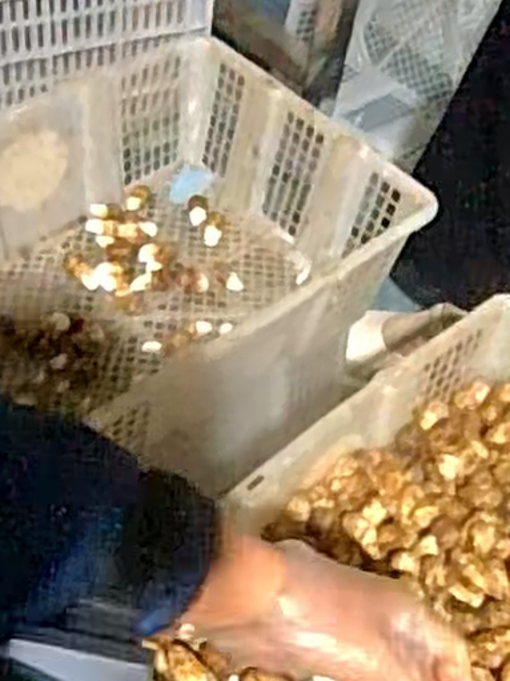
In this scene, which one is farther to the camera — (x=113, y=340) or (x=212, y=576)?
(x=113, y=340)

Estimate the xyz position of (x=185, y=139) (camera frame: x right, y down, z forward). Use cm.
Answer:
(-8.1, -23.2, 109.2)

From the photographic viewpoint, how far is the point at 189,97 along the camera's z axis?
1.06 m

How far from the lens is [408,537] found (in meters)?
0.71

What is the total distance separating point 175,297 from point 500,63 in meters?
0.41

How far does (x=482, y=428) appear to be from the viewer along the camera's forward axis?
2.777 ft

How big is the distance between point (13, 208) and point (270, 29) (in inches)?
25.53

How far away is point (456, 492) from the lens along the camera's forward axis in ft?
2.47

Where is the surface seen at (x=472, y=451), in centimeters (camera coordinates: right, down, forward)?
(17.6, 9.0, 78.4)

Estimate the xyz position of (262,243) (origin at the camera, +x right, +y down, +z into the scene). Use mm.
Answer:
(8, -109, 1059)

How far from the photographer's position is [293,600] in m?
0.44

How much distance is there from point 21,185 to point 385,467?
18.47 inches

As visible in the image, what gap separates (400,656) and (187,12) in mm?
979

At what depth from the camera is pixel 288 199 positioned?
103.8cm

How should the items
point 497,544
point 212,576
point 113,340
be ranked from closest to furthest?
point 212,576
point 497,544
point 113,340

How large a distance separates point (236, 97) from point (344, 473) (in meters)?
0.47

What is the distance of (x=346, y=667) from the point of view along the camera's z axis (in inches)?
17.79

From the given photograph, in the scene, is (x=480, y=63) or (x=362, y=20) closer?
(x=480, y=63)

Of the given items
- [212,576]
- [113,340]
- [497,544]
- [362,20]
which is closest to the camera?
[212,576]

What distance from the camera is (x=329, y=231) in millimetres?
1013

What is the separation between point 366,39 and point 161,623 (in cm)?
138.6

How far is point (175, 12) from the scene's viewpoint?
1.23 m
